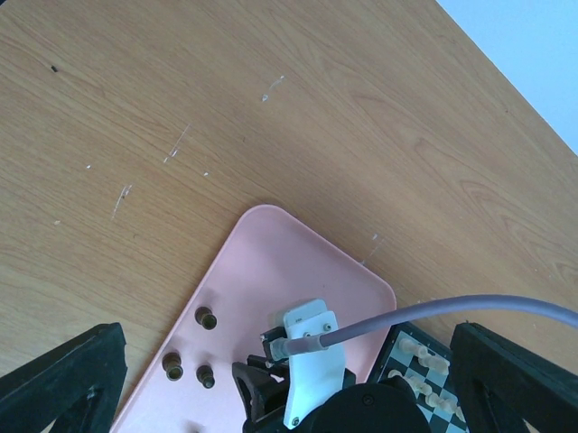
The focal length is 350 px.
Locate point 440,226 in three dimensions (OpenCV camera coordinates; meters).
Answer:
(0.207, 0.011, 0.470)

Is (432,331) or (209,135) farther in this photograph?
(432,331)

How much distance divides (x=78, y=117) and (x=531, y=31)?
22.06 inches

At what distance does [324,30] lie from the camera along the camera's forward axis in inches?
16.45

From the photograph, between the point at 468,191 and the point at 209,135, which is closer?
the point at 209,135

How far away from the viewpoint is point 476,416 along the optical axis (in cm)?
8.3

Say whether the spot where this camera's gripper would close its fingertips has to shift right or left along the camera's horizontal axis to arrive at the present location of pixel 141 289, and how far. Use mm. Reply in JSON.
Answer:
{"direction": "left", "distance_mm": 133}

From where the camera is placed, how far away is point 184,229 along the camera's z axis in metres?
0.341

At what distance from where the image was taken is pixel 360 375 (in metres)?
0.399

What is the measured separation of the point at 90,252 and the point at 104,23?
0.212 metres

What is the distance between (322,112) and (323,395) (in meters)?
0.298

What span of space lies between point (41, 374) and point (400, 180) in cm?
43.6

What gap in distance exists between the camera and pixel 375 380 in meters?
0.399

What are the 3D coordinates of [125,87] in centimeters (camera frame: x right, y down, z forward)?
(-14.9, -12.2, 32.8)

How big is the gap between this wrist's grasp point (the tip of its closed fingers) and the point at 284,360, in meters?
0.164

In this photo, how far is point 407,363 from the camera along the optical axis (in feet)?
1.368

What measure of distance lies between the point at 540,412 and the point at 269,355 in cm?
21.0

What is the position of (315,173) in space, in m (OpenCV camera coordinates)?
(0.034, -0.051, 0.401)

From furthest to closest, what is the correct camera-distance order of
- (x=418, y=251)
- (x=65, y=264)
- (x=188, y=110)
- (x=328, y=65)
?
1. (x=418, y=251)
2. (x=328, y=65)
3. (x=188, y=110)
4. (x=65, y=264)

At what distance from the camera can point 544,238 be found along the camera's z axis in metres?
0.555

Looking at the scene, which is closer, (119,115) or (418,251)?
(119,115)

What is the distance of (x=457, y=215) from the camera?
0.484 metres

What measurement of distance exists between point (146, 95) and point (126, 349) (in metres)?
0.236

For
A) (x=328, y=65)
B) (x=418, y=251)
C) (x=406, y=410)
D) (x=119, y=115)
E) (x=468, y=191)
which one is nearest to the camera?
(x=406, y=410)

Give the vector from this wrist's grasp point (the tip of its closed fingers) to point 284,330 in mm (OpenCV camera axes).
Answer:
(-1, 43, 147)

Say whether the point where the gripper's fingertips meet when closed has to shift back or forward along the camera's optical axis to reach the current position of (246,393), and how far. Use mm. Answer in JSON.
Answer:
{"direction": "forward", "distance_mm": 215}

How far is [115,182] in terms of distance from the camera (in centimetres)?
31.9
